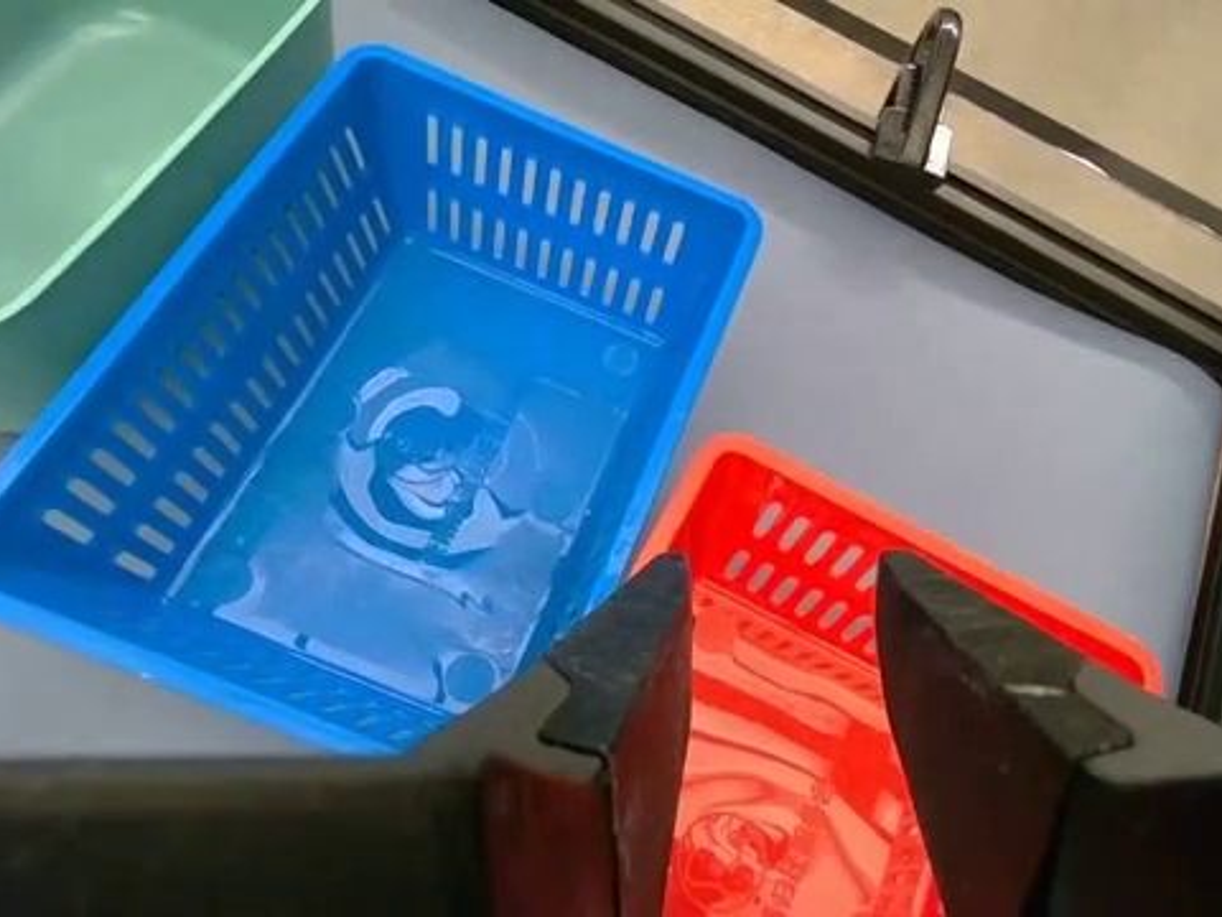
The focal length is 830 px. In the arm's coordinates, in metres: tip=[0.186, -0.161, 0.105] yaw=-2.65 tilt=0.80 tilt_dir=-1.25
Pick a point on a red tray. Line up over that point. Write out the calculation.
Red tray: pixel (787, 551)
Spot straight below the gripper: (676, 711)
Error right in the image ≈ 0.022 m
Error up in the image ≈ 0.033 m
Image right, in the arm's axes = (cos(yaw), sin(yaw)) = (cos(-2.65), sin(-2.65)) = (-0.882, -0.472)
Image up, in the arm's axes = (-sin(yaw), cos(yaw)) = (0.472, -0.882)
Move = error right * image right + error up * image up = 0.022 * (-0.882, -0.472) + 0.033 * (0.472, -0.882) = (-0.004, -0.039) m
Target = tip + move = (0.186, -0.161) + (-0.004, -0.039) = (0.182, -0.200) m
Length of the move = sqrt((-0.004)^2 + (-0.039)^2) = 0.039 m
Already lined up (within 0.02 m)? 0.039 >= 0.02, so no
